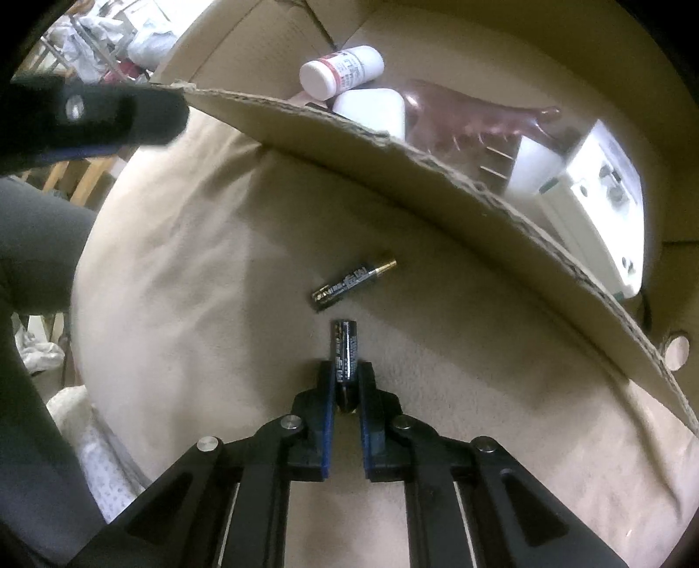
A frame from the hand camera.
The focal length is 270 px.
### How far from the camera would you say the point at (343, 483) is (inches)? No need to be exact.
4 inches.

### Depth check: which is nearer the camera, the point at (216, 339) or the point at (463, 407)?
The point at (463, 407).

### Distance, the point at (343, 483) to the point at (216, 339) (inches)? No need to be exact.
4 inches.

